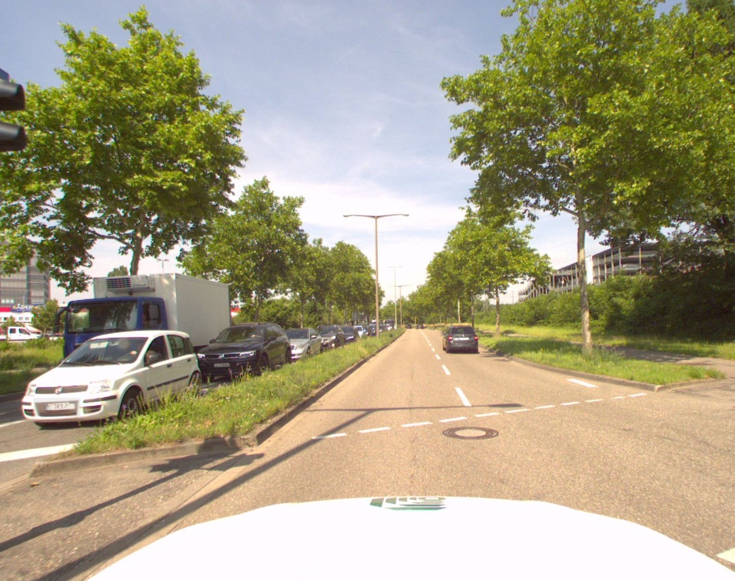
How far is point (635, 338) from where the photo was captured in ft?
86.1

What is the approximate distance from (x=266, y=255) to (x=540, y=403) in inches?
1184

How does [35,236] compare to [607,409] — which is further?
[35,236]

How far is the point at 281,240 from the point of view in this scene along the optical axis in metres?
33.1

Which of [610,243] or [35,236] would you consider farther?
[610,243]

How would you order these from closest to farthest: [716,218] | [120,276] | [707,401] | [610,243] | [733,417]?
1. [733,417]
2. [707,401]
3. [120,276]
4. [716,218]
5. [610,243]

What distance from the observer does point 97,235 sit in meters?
20.4

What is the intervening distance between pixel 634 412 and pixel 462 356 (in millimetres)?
13219

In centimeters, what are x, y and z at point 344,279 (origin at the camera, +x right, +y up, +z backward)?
(-294, 132, -6464)

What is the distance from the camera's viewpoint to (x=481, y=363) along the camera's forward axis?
16.7m

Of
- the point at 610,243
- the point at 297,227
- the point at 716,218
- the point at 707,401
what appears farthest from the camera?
the point at 297,227

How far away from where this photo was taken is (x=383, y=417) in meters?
7.24

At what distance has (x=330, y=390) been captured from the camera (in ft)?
33.8

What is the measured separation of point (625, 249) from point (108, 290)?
2606 cm

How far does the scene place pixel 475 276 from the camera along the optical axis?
3827cm

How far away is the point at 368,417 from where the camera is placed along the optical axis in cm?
719

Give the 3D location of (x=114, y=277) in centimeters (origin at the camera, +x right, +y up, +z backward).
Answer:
(-767, 35, -1489)

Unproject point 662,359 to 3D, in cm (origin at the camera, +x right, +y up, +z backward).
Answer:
(1047, -242, -1563)

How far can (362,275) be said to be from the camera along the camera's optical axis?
2540 inches

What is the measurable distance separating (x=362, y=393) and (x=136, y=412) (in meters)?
4.41

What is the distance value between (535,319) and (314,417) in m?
57.8

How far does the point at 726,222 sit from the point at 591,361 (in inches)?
647
